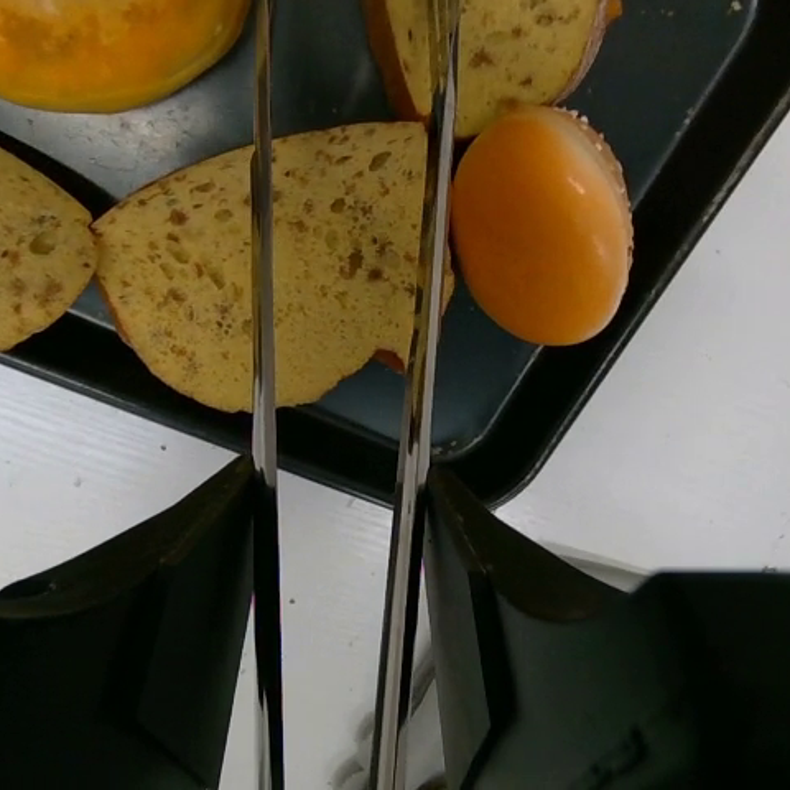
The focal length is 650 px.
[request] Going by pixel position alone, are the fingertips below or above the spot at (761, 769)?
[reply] Above
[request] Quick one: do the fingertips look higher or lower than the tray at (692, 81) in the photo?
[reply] Lower
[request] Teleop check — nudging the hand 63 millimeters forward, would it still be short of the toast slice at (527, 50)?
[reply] Yes
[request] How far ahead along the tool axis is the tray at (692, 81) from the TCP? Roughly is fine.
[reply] 146 millimeters
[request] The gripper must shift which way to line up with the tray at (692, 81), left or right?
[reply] Right
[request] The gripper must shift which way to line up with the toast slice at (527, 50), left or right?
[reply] Right
